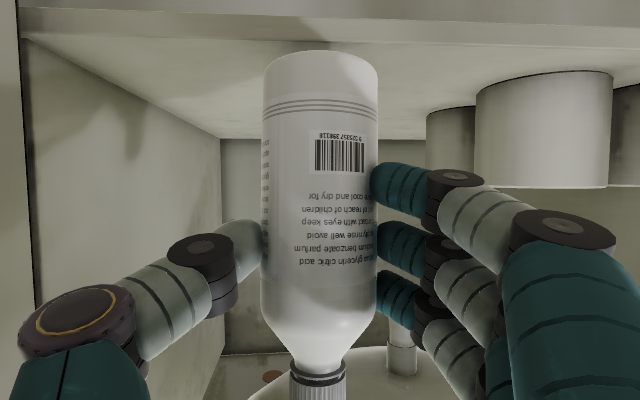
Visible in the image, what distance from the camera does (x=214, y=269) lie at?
152mm

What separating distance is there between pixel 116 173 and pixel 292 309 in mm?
237

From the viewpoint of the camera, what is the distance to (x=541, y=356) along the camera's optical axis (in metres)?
0.07

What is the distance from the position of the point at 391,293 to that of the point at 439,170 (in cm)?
7.9

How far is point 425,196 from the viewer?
6.22 inches

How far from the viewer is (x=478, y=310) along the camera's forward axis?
13.5 centimetres

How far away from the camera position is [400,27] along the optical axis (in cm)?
21.7

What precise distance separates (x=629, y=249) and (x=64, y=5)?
1.10m

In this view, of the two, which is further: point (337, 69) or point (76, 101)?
point (76, 101)

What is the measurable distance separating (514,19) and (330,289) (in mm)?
891

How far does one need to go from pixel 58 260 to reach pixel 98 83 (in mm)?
149

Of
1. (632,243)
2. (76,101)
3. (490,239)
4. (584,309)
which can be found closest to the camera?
(584,309)

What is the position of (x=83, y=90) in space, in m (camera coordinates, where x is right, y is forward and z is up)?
(-0.186, 0.260, 0.086)

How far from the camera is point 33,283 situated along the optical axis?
7.46 inches

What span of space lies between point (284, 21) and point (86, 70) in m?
0.17

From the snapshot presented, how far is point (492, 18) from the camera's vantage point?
0.77 m

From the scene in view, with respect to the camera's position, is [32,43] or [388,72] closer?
[32,43]

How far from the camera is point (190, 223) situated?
0.53m

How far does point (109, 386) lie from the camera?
0.306 ft

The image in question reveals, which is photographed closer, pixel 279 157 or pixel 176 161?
pixel 279 157

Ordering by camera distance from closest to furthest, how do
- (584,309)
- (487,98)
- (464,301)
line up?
(584,309), (464,301), (487,98)

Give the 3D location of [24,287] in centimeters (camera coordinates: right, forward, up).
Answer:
(-16.3, 18.3, -4.8)

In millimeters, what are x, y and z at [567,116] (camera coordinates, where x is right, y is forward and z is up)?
(206, 275, 69)
